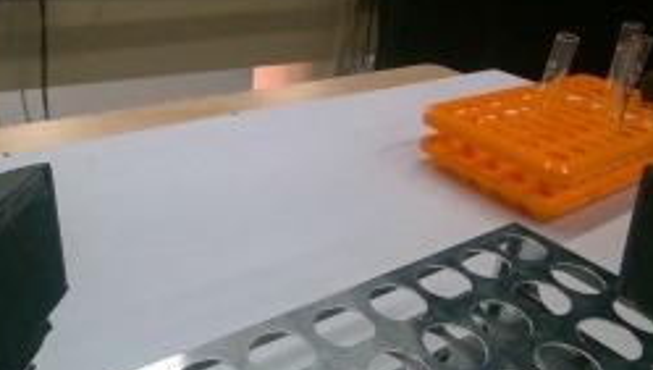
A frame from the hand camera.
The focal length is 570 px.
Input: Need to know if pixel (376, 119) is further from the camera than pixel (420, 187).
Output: yes
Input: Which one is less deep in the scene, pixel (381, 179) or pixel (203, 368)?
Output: pixel (203, 368)
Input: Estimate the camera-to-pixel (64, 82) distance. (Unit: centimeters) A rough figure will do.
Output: 154 cm
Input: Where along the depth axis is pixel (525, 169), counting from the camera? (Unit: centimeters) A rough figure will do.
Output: 39 cm
